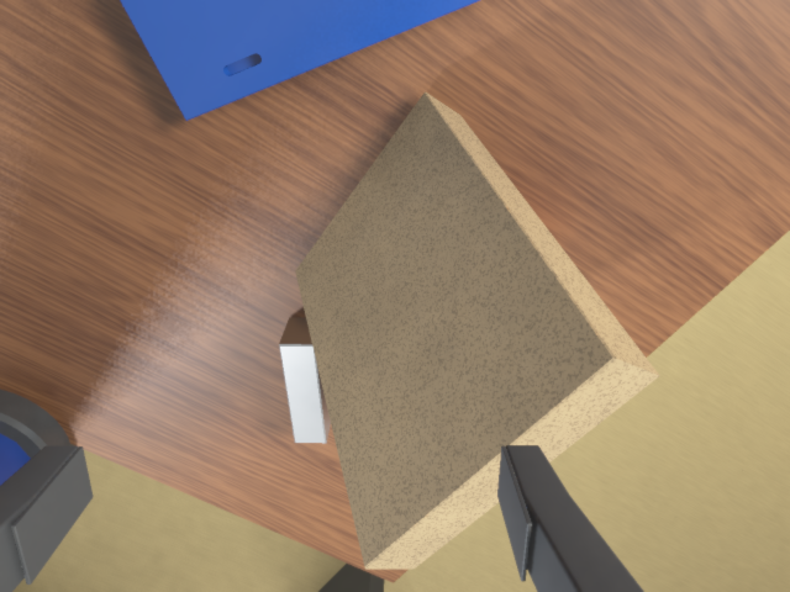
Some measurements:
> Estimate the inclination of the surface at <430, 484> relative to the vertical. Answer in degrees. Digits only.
23
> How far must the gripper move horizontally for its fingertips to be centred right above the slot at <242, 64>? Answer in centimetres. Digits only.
8
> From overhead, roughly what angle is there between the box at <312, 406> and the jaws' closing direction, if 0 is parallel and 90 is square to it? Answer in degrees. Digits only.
88
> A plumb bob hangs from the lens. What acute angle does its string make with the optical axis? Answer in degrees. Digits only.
31
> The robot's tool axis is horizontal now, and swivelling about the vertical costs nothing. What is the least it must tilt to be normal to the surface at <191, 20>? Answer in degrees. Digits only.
90
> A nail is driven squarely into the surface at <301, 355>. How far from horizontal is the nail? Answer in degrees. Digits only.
90
